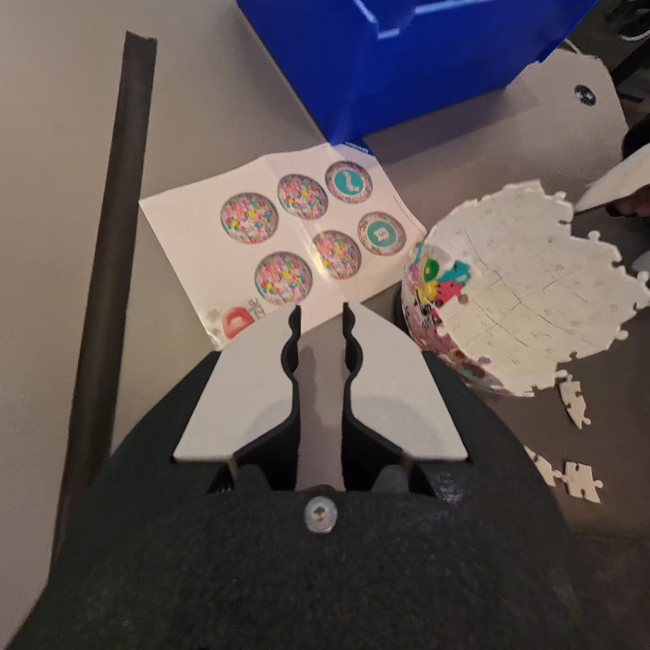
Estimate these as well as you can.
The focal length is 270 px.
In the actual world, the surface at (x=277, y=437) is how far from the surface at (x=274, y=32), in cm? 34
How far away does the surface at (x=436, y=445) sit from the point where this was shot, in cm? 6
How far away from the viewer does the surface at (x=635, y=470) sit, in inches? 10
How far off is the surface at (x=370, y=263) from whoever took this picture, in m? 0.24
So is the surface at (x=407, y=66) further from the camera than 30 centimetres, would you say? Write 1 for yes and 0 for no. 0
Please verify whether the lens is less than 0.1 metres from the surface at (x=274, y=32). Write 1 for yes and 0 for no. 0
